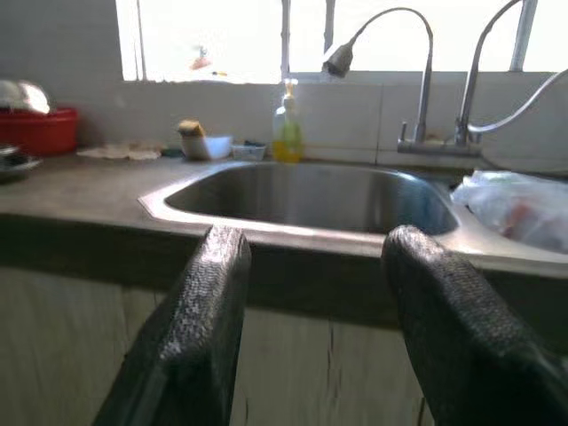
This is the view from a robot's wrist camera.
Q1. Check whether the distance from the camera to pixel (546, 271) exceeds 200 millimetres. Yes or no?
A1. yes

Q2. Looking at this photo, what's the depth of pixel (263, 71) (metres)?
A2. Depth: 1.030 metres.

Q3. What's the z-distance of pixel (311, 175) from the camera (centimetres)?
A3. Roughly 89.3 centimetres from the viewpoint.

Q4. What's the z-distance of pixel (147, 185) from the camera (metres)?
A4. It's 0.640 metres away.

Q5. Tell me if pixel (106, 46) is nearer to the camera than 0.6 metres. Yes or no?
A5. no

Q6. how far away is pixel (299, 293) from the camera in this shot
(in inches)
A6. That's 15.7 inches.

